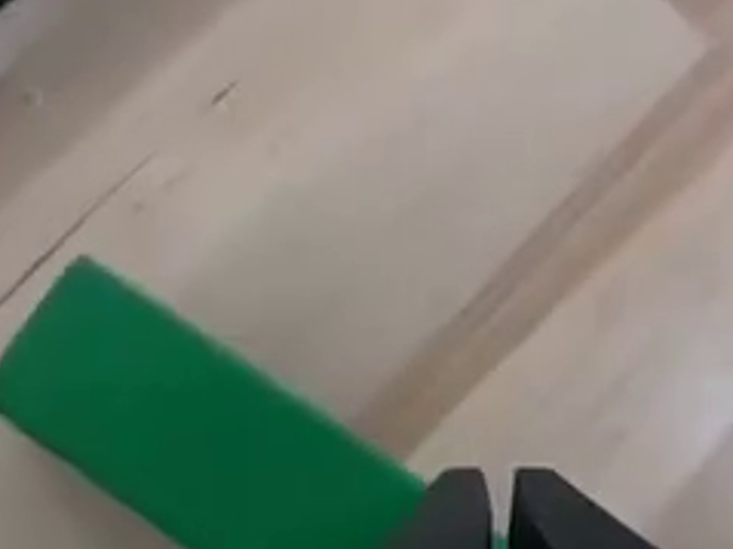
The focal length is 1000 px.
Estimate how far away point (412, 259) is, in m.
0.149
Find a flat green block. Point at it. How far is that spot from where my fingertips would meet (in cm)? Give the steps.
Where the fingertips would meet: pixel (506, 519), depth ≈ 11.0 cm
Flat green block: pixel (210, 443), depth ≈ 12.6 cm
Ahead = object depth - fingertip depth = 12.6 - 11.0 = 1.6 cm
Right of the fingertips ≈ -3.6 cm
Down from the fingertips ≈ -0.7 cm
Total distance = √(ahead² + right² + down²) = √(1.6² + (-3.6)² + (-0.7)²) = 4.0 cm
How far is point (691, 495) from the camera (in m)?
0.142
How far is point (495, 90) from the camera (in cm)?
15.4
